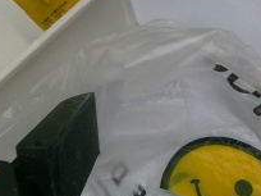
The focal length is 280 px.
Is pixel column 194, row 95 in excess of 13 centimeters from the lens? -> Yes
Compare the depth of pixel column 90, row 84 and pixel column 189, row 7. Which is farther? -> pixel column 189, row 7
How far back from the lens is pixel column 234, row 149, in centimetres? Number only. -> 19
Tell me the distance between the camera and pixel column 2, row 118. Measure in centimetres. Number only. -> 18
Estimate how far from the lens pixel column 155, row 10 is. Measure in centimetres. Number only. -> 25
I'd like the distance from the camera to pixel column 62, row 191. Measure in centimetres. Number only. -> 7
If I drew a straight line from pixel column 234, row 149 to pixel column 155, row 10, how long would it be, in centimetres? Number only. -> 14
